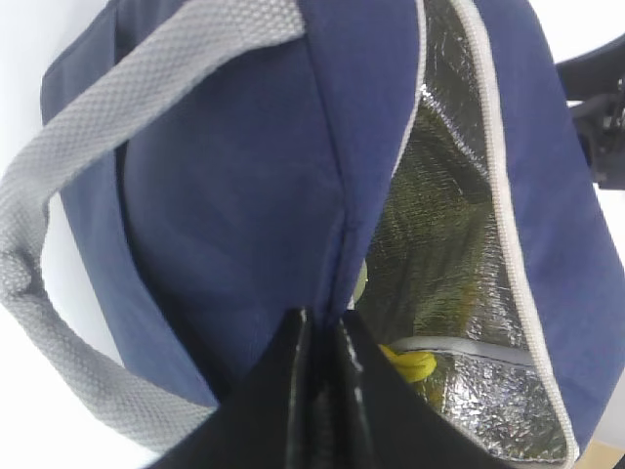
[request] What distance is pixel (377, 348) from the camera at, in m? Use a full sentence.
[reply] In this image, the depth of pixel (377, 348) is roughly 0.096 metres.
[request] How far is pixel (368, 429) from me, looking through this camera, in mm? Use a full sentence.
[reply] From the lens, pixel (368, 429) is about 71 millimetres away.
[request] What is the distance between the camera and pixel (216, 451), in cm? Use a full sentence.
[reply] Pixel (216, 451) has a depth from the camera of 6.3 centimetres.
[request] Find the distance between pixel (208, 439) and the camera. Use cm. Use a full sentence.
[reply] The depth of pixel (208, 439) is 6.7 centimetres.
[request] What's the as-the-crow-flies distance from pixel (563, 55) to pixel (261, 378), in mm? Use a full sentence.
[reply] The vector from pixel (563, 55) to pixel (261, 378) has a length of 554 millimetres.
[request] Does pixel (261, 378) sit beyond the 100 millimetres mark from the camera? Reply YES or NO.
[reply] NO
